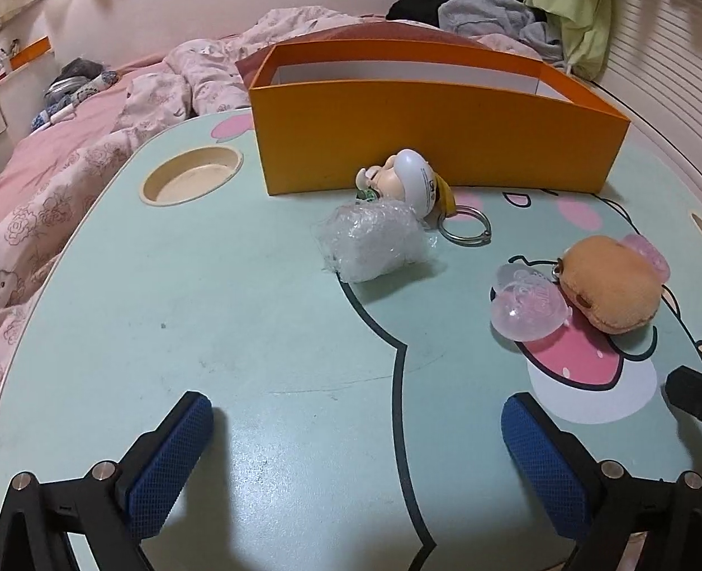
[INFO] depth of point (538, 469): 75mm
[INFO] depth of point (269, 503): 91mm
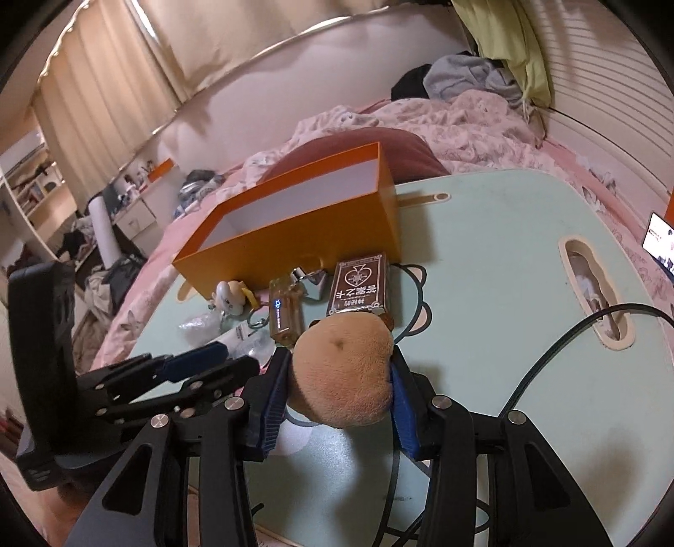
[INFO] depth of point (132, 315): 418mm
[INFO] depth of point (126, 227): 1221mm
